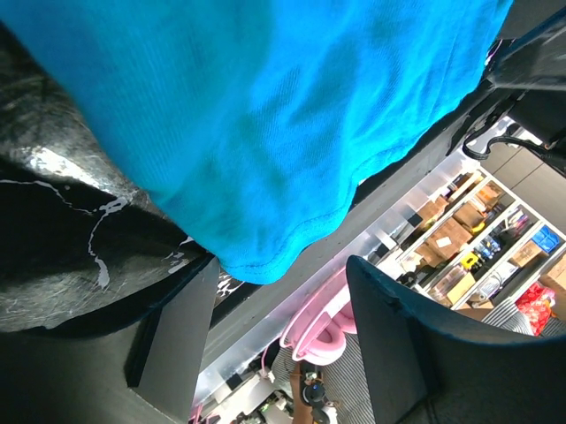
1. Fingertips to the teal cloth near [250, 112], what's the distance?
Approx. 3.1 in.
